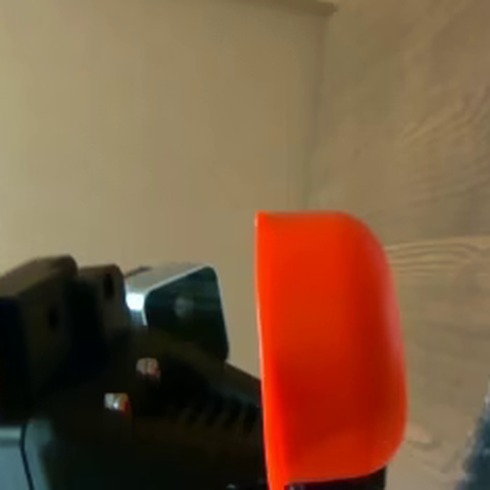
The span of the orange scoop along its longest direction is 57 millimetres.
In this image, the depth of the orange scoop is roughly 136 millimetres.
